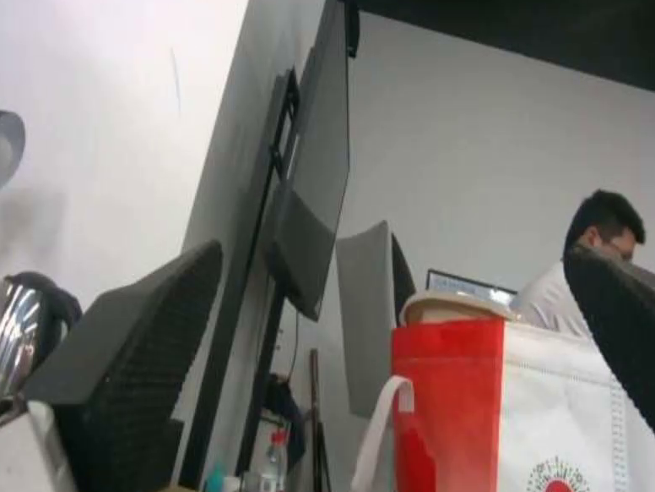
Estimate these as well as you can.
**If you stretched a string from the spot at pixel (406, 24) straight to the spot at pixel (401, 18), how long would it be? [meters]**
0.060 m

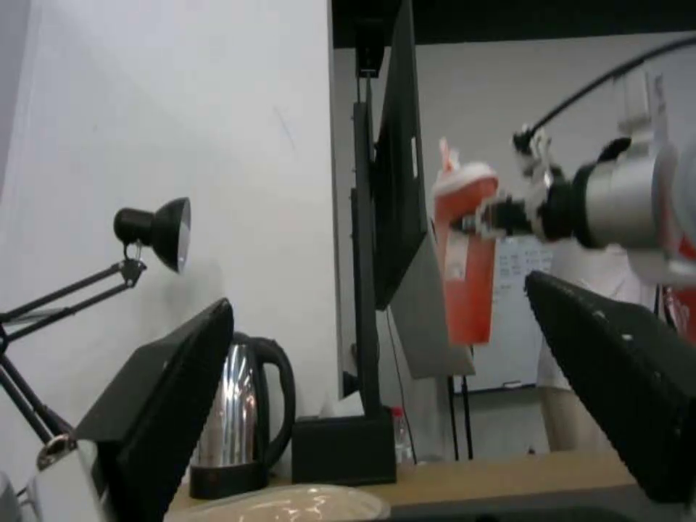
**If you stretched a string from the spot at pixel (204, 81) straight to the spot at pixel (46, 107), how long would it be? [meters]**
0.449 m

